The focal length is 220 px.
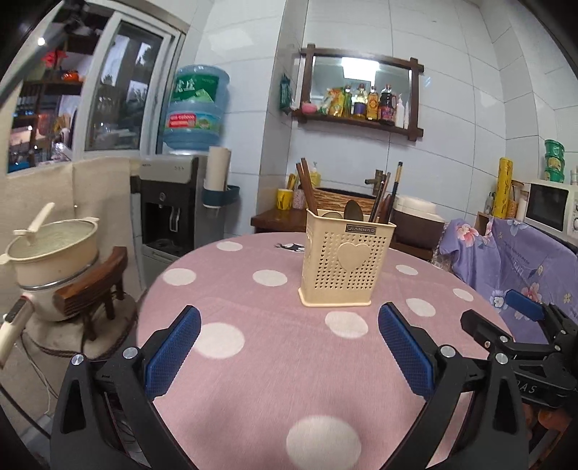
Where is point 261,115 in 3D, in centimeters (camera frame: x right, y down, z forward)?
(-12.3, -56.4, 86.3)

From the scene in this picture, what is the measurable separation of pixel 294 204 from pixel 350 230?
0.90 meters

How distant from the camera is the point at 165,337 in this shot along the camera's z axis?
0.242 ft

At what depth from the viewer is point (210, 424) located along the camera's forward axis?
0.14 meters

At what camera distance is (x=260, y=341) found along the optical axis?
271 millimetres

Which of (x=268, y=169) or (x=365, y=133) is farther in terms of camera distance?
(x=365, y=133)

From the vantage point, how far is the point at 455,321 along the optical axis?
0.33m

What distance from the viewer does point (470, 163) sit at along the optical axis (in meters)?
0.96

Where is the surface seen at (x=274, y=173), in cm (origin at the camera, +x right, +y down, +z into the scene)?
(-7.7, -36.0, 111.7)

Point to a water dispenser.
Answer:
(170, 203)

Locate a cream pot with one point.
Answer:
[54,246]

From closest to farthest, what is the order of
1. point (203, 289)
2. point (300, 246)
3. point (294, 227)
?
point (203, 289), point (300, 246), point (294, 227)

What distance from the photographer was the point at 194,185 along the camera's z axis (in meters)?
0.75

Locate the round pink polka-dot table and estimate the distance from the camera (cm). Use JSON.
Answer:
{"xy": [275, 365], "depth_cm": 23.4}

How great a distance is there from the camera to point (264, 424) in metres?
0.16

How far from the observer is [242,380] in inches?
8.12

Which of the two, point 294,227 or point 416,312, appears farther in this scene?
point 294,227

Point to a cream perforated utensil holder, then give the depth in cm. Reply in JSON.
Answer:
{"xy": [343, 260], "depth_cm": 33.8}

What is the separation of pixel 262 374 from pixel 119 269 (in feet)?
1.24

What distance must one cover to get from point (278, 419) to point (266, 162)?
39.31 inches

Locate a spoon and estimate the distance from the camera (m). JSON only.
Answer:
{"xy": [353, 210], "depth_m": 0.362}

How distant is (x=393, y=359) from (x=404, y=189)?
114.6cm
